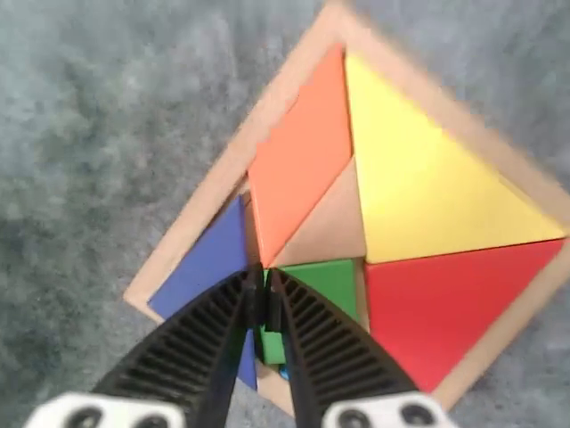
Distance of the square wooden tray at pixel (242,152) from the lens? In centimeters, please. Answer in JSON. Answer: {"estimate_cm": 13.9}
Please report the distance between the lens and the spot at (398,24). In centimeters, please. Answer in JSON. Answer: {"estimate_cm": 13.6}
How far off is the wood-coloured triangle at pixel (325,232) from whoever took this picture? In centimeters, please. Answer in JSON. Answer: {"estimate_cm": 14.3}
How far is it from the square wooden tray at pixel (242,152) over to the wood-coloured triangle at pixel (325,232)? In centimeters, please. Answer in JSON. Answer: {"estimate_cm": 4.0}
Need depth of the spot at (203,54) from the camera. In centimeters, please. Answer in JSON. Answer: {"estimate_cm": 13.9}
